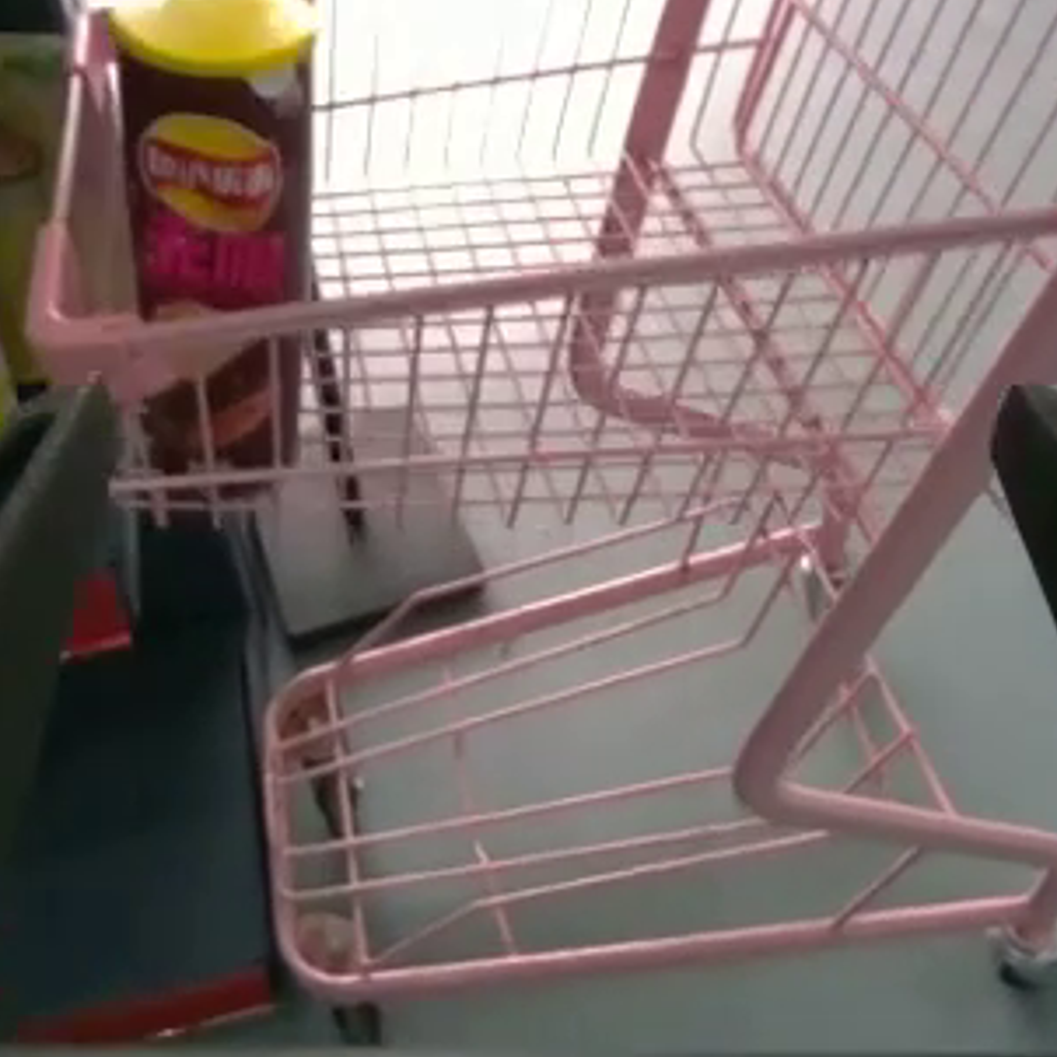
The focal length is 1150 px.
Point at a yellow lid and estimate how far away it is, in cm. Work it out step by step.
Location: (222, 22)
Edge pixels: (110, 24), (316, 24)
Size in pixels = 316 - 110 = 206 px
Actual size ≈ 6.6 cm
Depth = focal length · actual size / size in pixels = 1150 · 6.6 / 206 = 36.8 cm
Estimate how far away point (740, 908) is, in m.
0.994
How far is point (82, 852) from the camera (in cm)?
91.8
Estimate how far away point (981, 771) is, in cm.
111.1
